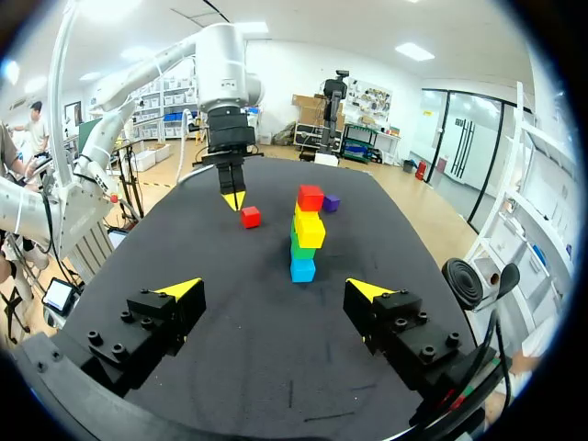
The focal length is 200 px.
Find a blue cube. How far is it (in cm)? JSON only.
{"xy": [303, 270], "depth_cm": 27.2}
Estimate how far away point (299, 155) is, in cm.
357.1
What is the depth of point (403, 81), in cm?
322.1
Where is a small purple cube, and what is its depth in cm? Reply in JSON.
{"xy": [332, 202], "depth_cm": 46.0}
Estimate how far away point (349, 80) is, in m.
3.474
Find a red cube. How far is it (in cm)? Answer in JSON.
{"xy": [310, 195], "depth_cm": 27.3}
